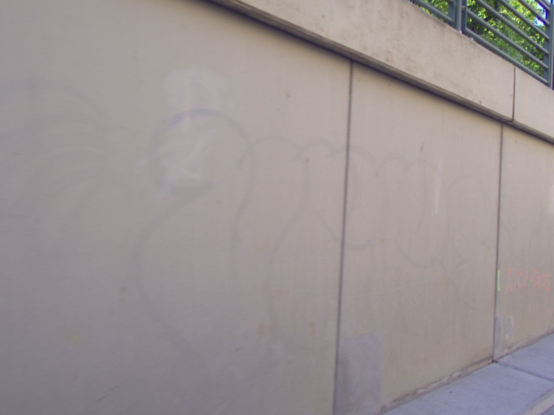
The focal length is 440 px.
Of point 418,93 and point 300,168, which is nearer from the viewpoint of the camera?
point 300,168

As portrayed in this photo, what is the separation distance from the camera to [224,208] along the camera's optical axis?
222 cm

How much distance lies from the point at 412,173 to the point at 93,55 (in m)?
2.16

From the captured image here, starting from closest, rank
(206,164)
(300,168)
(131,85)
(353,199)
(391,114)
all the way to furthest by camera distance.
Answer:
(131,85) < (206,164) < (300,168) < (353,199) < (391,114)

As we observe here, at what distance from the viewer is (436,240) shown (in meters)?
3.28

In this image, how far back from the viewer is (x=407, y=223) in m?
3.07

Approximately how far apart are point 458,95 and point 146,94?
95.7 inches

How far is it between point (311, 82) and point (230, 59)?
0.53 meters

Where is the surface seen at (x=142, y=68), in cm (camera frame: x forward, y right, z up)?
(195, -58, 58)

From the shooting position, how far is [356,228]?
277 cm

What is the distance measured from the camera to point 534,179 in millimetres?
4317

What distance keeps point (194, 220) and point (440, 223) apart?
203cm

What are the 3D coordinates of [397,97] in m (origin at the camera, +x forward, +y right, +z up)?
(2.99, 0.84, 0.74)

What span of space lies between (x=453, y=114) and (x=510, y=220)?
1.29 m

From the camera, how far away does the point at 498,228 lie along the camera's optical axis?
386 cm

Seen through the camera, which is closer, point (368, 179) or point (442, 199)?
point (368, 179)

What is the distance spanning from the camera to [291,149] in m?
2.45

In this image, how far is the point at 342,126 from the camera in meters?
2.68

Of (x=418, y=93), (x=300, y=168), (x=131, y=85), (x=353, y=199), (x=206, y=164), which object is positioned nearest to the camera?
(x=131, y=85)

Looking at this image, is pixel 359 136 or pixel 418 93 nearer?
pixel 359 136

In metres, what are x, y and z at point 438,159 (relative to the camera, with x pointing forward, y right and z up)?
(3.30, 1.24, 0.36)

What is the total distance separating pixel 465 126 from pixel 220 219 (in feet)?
7.78

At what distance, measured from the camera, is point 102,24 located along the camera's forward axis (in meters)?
1.86
